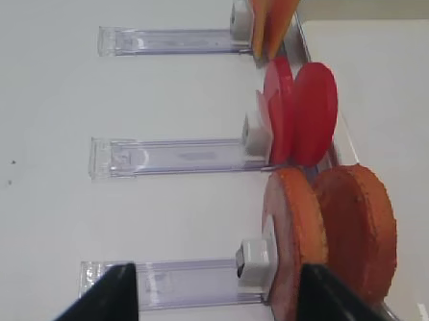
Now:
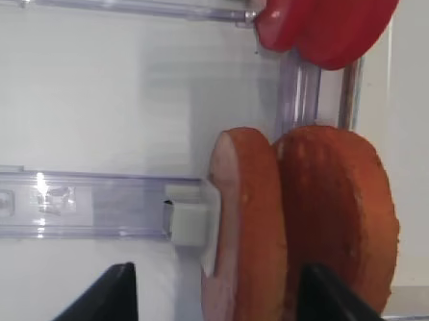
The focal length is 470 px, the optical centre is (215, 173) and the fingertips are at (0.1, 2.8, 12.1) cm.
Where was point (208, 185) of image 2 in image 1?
[264, 224]
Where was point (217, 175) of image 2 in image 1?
[270, 210]
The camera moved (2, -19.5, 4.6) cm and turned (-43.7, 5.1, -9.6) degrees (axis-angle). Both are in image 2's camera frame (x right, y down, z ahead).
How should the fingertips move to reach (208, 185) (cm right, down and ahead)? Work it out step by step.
Match in image 1: (264, 224)
Lens distortion: small
With the camera's turn undone = (264, 224) rotated by (43.7, -5.1, 9.6) degrees = (252, -178)
Disparity in y = -178 − 185 = -363 px
Pixels from centre = -178 − 173 = -351 px
Depth = (focal length × move down − pixels from centre × move ahead) ÷ disparity = (470 × (-19.5) − (-351) × 4.6) ÷ (-363) = (-9165 − (-1614.6)) ÷ (-363) = -7550.4 ÷ (-363) = 20.8 cm
Right of the camera = (x − centre x) × depth ÷ focal length = (208 − 215) × 20.8 ÷ 470 = -0.3 cm
Down from the camera = (y − centre y) × depth ÷ focal length = (185 − 173) × 20.8 ÷ 470 = 0.5 cm
From the fingertips = (right, down, depth) − fingertips = (-0.3, 0.5, 20.8) − (0.1, 2.8, 12.1) = (-0.4, -2.3, 8.7) cm
Between the fingers? no
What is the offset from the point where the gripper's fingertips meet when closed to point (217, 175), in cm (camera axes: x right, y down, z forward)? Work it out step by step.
Match in image 1: (270, 210)
Lens distortion: small
With the camera's turn undone = (270, 210) rotated by (43.7, -5.1, 9.6) degrees = (263, -198)
Disparity in y = -198 − 175 = -373 px
Pixels from centre = -198 − 173 = -371 px
Depth = (focal length × move down − pixels from centre × move ahead) ÷ disparity = (470 × (-19.5) − (-371) × 4.6) ÷ (-373) = (-9165 − (-1706.6)) ÷ (-373) = -7458.4 ÷ (-373) = 20.0 cm
Right of the camera = (x − centre x) × depth ÷ focal length = (217 − 215) × 20.0 ÷ 470 = 0.1 cm
Down from the camera = (y − centre y) × depth ÷ focal length = (175 − 173) × 20.0 ÷ 470 = 0.1 cm
From the fingertips = (right, down, depth) − fingertips = (0.1, 0.1, 20.0) − (0.1, 2.8, 12.1) = (0.0, -2.7, 7.9) cm
Between the fingers? no
